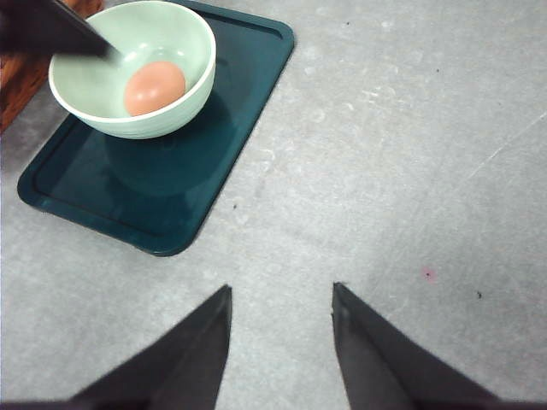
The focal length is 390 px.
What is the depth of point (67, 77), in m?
0.299
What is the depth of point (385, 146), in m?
0.341
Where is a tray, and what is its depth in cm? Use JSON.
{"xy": [145, 192], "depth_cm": 32.4}
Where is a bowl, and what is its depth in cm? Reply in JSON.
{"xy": [150, 30], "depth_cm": 33.0}
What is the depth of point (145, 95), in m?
0.318
